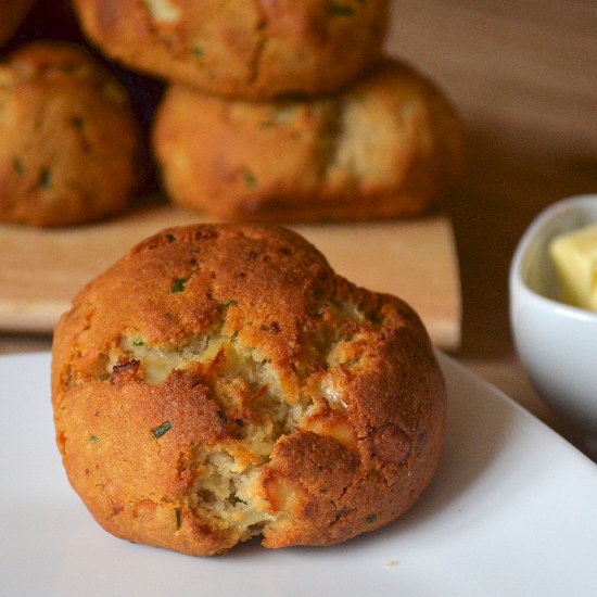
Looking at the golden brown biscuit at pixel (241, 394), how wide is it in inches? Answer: 3.0 in.
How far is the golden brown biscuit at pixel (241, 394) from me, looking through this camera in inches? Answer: 12.2 in.
